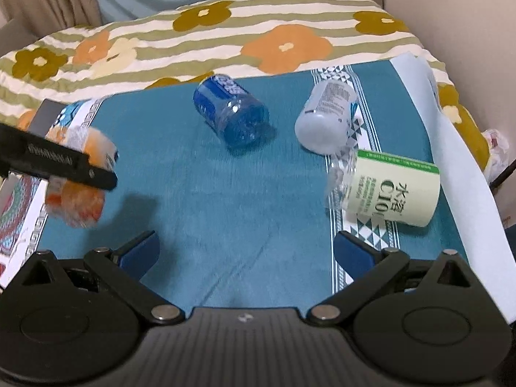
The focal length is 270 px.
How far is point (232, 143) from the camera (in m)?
0.307
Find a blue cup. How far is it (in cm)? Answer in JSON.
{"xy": [229, 112], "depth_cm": 28.6}
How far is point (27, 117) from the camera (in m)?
0.822
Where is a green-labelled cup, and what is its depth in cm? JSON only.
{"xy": [393, 188], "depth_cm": 19.8}
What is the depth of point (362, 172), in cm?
20.9
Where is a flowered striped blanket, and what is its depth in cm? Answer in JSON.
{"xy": [203, 39], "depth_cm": 84.8}
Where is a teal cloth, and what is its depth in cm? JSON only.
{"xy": [225, 199], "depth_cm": 28.8}
